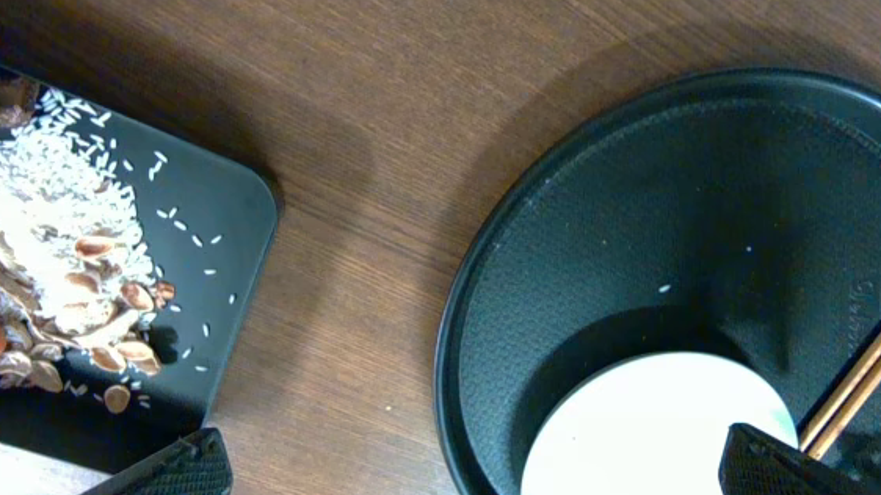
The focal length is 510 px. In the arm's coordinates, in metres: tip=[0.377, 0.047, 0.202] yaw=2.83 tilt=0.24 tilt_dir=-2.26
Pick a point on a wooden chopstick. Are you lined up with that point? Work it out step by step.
Wooden chopstick: at (880, 368)
Where the gripper would land: (446, 248)
Error right in the image ≈ 0.295 m
Error up in the image ≈ -0.083 m
Image right, in the arm's axes = (cos(yaw), sin(yaw)) = (cos(2.83), sin(2.83)) = (-0.952, 0.307)
Image up, in the arm's axes = (-sin(yaw), cos(yaw)) = (-0.307, -0.952)
Move = error right × image right + error up × image up = 0.295 × (-0.952, 0.307) + (-0.083) × (-0.307, -0.952) = (-0.255, 0.170) m
New position = tip + move = (0.377, 0.047) + (-0.255, 0.170) = (0.122, 0.217) m
Length of the move = √((-0.255)² + 0.170²) = 0.306 m
Lined up (within 0.02 m)? 0.306 ≥ 0.02, so no
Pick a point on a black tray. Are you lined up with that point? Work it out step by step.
Black tray: at (726, 226)
Where the gripper would land: (446, 248)
Error right in the image ≈ 0.172 m
Error up in the image ≈ 0.014 m
Image right, in the arm's axes = (cos(yaw), sin(yaw)) = (cos(2.83), sin(2.83)) = (-0.952, 0.307)
Image up, in the arm's axes = (-sin(yaw), cos(yaw)) = (-0.307, -0.952)
Move = error right × image right + error up × image up = 0.172 × (-0.952, 0.307) + 0.014 × (-0.307, -0.952) = (-0.168, 0.039) m
New position = tip + move = (0.377, 0.047) + (-0.168, 0.039) = (0.209, 0.086) m
Length of the move = √((-0.168)² + 0.039²) = 0.172 m
Lined up (within 0.02 m)? 0.172 ≥ 0.02, so no
